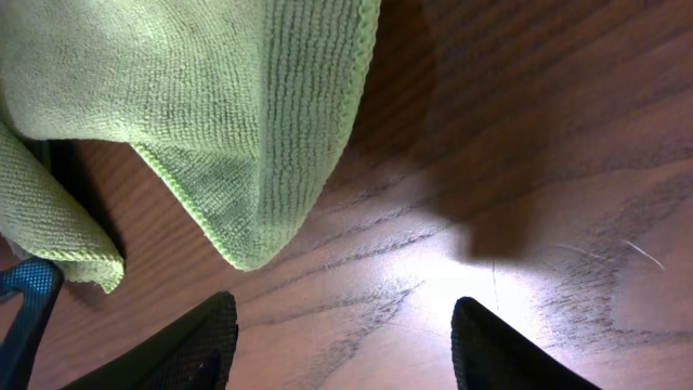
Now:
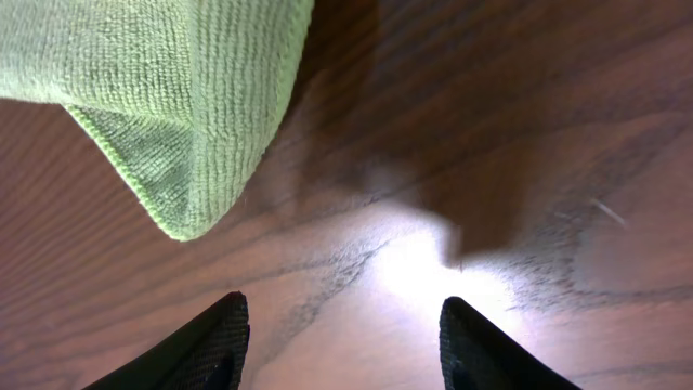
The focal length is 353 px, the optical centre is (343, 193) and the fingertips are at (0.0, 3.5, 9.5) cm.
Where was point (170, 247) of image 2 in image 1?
[218, 285]
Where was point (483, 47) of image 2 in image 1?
[511, 103]
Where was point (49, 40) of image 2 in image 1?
[132, 88]
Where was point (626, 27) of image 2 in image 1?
[647, 83]
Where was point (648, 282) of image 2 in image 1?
[689, 321]
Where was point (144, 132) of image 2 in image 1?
[207, 169]
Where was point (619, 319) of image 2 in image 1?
[663, 358]
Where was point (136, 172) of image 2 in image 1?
[201, 206]
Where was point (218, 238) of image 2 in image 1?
[263, 277]
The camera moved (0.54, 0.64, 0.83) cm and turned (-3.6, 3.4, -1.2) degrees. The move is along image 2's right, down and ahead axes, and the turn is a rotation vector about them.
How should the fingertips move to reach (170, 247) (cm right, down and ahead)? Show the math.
Match in image 1: (218, 285)
Lens distortion: small
Corrected for the turn = (218, 285) rotated by (3.6, -3.4, 1.2) degrees = (194, 261)
Disparity in x = 194 - 170 = 24 px
Pixels from centre = 194 - 343 = -149 px
Depth = (focal length × move right - pixels from centre × move ahead) / disparity = (353 × 0.54 - (-149) × 0.83) / 24 = (190.62 - (-123.67)) / 24 = 314.29 / 24 = 13.1 cm
Right of the camera = (x - centre x) × depth / focal length = (170 - 343) × 13.1 / 353 = -6.4 cm
Down from the camera = (y - centre y) × depth / focal length = (247 - 193) × 13.1 / 353 = 2.0 cm
From the fingertips = (right, down, depth) - fingertips = (-6.4, 2.0, 13.1) - (0.0, 3.5, 9.5) = (-6.4, -1.5, 3.6) cm
Would closing now pinch that exact spot? no
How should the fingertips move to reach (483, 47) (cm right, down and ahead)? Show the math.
Match in image 1: (511, 103)
Lens distortion: small
Corrected for the turn = (511, 103) rotated by (3.6, -3.4, 1.2) degrees = (491, 85)
Disparity in y = 85 - 47 = 38 px
Pixels from centre = 85 - 193 = -108 px
Depth = (focal length × move down - pixels from centre × move ahead) / disparity = (353 × 0.64 - (-108) × 0.83) / 38 = (225.92 - (-89.64)) / 38 = 315.56 / 38 = 8.3 cm
Right of the camera = (x - centre x) × depth / focal length = (483 - 343) × 8.3 / 353 = 3.3 cm
Down from the camera = (y - centre y) × depth / focal length = (47 - 193) × 8.3 / 353 = -3.4 cm
From the fingertips = (right, down, depth) - fingertips = (3.3, -3.4, 8.3) - (0.0, 3.5, 9.5) = (3.3, -6.9, -1.2) cm
Would closing now pinch that exact spot? no
